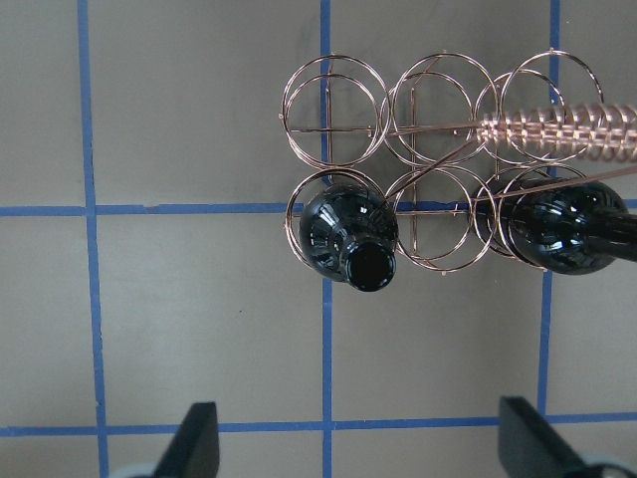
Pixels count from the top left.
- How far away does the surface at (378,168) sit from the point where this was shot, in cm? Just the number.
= 48.3
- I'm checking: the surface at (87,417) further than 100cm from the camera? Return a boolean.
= false
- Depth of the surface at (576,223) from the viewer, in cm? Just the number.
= 31.4
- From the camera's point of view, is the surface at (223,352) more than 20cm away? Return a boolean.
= true
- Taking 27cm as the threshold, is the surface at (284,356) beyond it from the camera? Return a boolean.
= true
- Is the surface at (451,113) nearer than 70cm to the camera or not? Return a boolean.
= true
